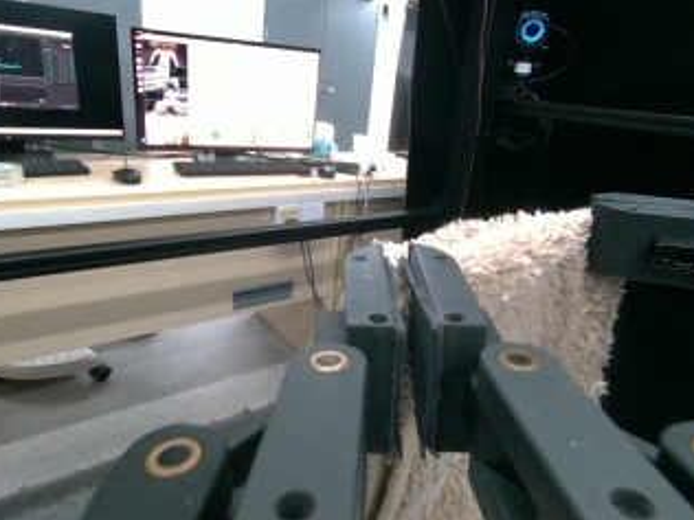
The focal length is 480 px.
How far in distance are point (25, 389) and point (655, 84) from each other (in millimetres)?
2007

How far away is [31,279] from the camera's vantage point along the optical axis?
1141mm

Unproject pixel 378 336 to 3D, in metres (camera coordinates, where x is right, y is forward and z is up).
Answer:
(0.005, 0.079, -0.013)

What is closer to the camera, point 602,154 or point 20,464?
point 602,154

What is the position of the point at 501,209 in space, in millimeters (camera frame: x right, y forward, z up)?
(472, 1450, 154)

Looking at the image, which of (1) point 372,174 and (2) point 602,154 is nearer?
(2) point 602,154

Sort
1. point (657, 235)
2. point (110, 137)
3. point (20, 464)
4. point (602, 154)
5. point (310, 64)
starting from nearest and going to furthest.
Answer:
1. point (657, 235)
2. point (602, 154)
3. point (20, 464)
4. point (110, 137)
5. point (310, 64)

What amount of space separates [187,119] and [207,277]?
1.734ft

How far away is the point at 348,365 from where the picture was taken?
0.230ft

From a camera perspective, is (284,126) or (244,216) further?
(284,126)

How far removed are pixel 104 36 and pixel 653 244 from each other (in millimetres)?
1600

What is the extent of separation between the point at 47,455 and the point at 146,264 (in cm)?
60.9

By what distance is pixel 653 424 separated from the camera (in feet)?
3.778

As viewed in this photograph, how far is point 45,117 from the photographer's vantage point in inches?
53.47

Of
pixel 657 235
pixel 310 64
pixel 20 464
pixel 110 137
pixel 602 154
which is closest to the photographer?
pixel 657 235

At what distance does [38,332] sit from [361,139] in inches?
55.94

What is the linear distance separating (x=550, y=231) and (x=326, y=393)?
0.126 metres

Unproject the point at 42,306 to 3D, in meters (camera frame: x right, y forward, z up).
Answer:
(-0.754, 1.176, -0.114)

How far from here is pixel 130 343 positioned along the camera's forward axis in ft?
6.139

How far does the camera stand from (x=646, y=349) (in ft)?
3.760

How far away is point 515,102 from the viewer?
4.257ft

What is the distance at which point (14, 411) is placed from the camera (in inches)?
57.90

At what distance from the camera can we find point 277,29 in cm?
409.5
